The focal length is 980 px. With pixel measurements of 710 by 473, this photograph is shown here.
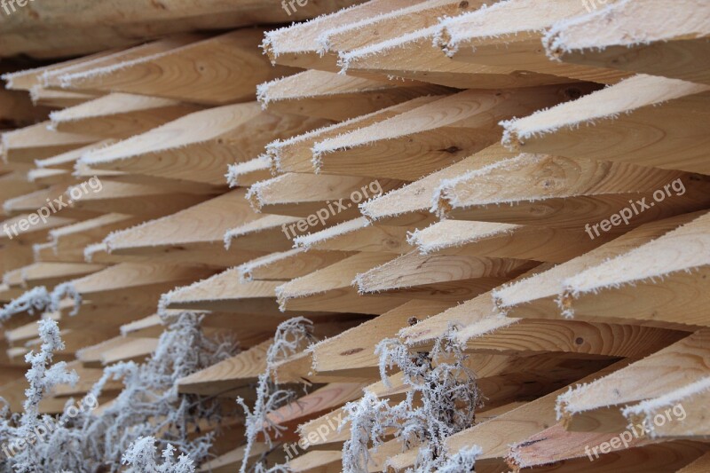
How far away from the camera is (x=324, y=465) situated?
2477 mm

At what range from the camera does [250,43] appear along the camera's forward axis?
2.91 metres

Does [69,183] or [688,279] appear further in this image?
[69,183]

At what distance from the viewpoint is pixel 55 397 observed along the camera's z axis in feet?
12.9

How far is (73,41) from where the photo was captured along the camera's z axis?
3.55 m

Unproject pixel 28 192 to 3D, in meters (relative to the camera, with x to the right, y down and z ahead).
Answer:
(-1.45, -0.20, 4.36)

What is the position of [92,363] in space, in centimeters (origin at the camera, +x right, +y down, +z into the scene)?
(-98, 48, 367)

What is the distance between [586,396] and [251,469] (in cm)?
166

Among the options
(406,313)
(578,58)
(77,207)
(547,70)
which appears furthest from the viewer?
(77,207)

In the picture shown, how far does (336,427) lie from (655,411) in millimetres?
1117

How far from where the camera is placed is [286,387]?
2.83m

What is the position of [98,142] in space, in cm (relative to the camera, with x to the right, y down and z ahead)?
(-96, -35, 367)

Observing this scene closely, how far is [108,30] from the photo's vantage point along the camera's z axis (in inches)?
132

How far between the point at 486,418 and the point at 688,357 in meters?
0.59

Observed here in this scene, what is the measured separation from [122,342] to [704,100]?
8.98ft

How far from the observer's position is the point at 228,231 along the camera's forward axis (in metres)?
2.64

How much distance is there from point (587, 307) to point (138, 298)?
2.34m

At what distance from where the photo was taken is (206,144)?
109 inches

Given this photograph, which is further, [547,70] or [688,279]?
[547,70]

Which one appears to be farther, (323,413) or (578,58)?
(323,413)

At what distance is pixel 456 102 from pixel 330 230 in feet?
1.34

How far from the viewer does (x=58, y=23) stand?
3406 millimetres

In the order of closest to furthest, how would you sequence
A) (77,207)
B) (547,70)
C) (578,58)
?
(578,58)
(547,70)
(77,207)
